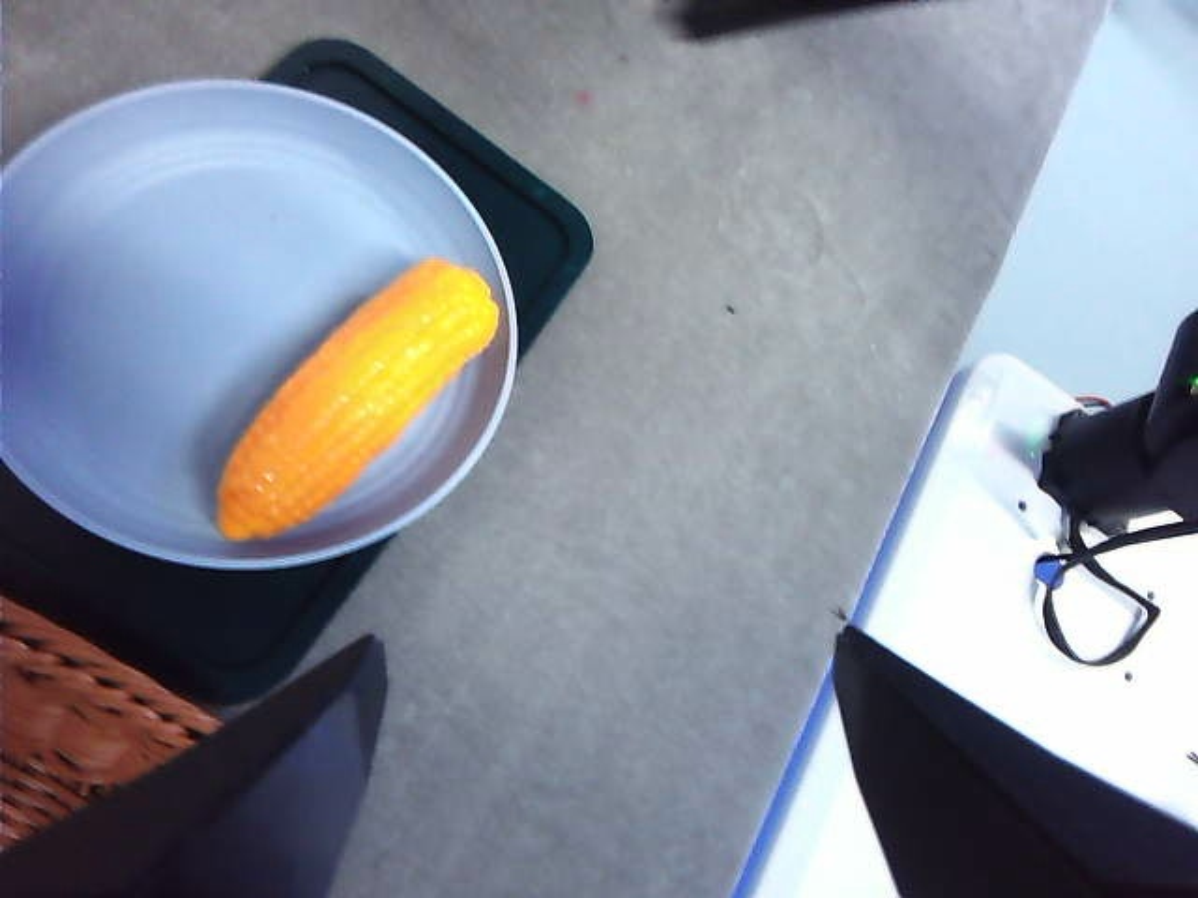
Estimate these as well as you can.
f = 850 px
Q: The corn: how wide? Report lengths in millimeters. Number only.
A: 44
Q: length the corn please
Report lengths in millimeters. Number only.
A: 140
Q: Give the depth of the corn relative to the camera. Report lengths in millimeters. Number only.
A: 318
